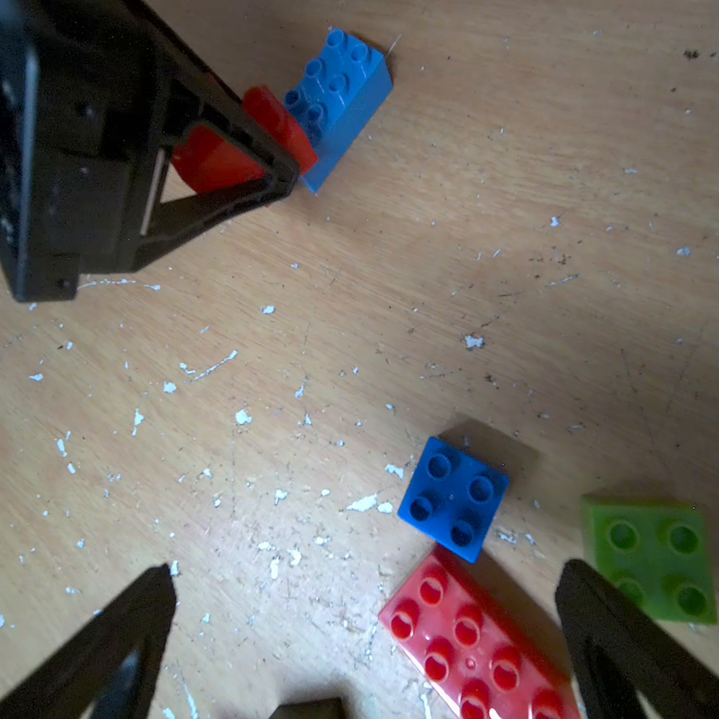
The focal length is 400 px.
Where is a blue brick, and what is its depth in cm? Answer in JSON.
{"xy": [342, 91], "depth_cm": 18.7}
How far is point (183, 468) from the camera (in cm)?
21.1
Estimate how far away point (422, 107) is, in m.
0.197
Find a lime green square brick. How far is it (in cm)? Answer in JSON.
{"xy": [645, 540], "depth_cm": 12.8}
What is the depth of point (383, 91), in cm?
19.9
